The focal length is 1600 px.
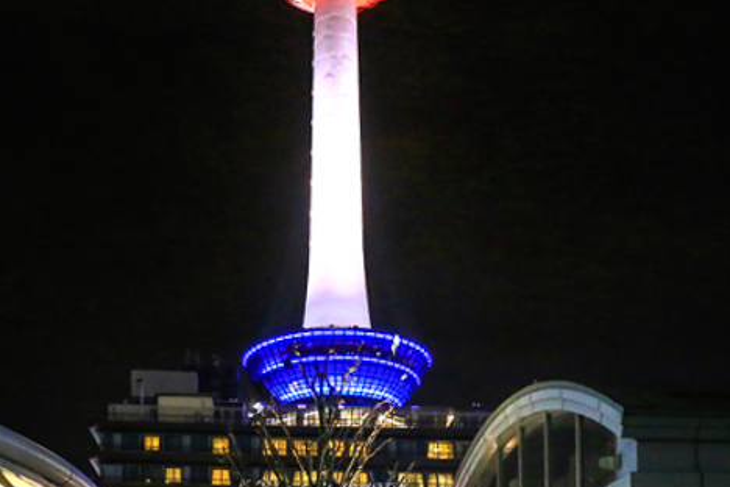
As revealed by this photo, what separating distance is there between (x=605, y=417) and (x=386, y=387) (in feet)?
182

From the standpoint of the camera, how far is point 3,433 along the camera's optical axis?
11816mm

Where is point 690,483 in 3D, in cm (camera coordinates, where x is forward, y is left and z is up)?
(2039, -411, -303)

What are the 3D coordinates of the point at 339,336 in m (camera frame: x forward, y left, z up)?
(73.67, 1.19, -4.27)

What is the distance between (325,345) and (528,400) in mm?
43751

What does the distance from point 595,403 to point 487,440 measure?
1329cm

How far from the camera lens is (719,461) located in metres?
20.4

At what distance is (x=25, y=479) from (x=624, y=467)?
10.1m

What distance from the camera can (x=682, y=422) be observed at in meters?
20.4

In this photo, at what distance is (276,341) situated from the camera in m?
71.6

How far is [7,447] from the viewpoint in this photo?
12.0 meters

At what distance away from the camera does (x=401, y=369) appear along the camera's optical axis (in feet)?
253

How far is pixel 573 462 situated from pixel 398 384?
51.6 m

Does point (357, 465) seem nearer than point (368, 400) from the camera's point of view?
Yes

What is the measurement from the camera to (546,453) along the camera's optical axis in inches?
1136

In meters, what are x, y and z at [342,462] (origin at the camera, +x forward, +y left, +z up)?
(30.38, 0.43, -4.14)

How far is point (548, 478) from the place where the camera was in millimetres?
28798

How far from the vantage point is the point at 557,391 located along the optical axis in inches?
1056

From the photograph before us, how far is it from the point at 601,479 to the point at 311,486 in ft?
18.2
